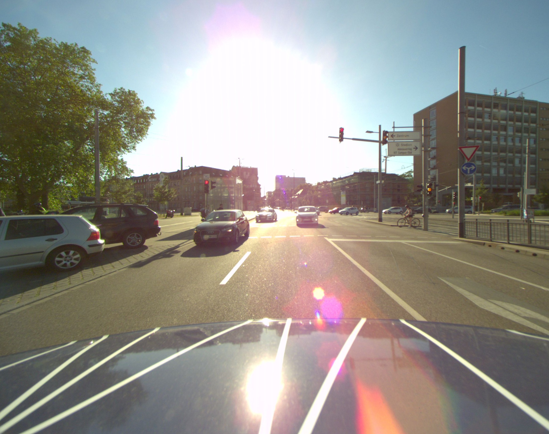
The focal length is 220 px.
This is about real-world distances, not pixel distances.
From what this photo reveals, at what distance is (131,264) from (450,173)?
8859cm

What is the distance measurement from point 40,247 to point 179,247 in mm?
4302

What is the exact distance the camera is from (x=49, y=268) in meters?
5.60

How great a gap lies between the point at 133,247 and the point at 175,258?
12.1 ft

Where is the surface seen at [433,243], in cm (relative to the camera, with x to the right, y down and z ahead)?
(697, 116, 915)

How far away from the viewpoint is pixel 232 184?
65.6 ft

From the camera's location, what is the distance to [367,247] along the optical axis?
26.9 feet

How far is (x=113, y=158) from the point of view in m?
30.7

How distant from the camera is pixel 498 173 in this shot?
68.5 meters

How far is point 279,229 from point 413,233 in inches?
325

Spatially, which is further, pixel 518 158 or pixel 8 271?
pixel 518 158

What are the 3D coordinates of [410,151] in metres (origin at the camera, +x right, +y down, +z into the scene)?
(8.35, -4.01, 12.70)

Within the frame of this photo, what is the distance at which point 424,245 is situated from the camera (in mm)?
8776

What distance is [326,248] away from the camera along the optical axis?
8136mm

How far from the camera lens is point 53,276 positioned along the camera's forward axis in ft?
18.8

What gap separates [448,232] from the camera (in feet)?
43.0

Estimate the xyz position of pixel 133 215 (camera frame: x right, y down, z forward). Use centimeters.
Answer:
(-560, -8, 924)

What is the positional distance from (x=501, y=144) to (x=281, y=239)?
99.0m

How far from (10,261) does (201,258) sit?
13.2ft

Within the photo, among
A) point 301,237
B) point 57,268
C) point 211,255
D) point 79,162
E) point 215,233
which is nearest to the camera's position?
point 57,268

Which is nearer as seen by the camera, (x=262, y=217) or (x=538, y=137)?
(x=262, y=217)

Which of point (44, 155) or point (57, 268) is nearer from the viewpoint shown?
point (57, 268)

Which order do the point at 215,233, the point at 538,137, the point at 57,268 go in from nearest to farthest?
the point at 57,268, the point at 215,233, the point at 538,137
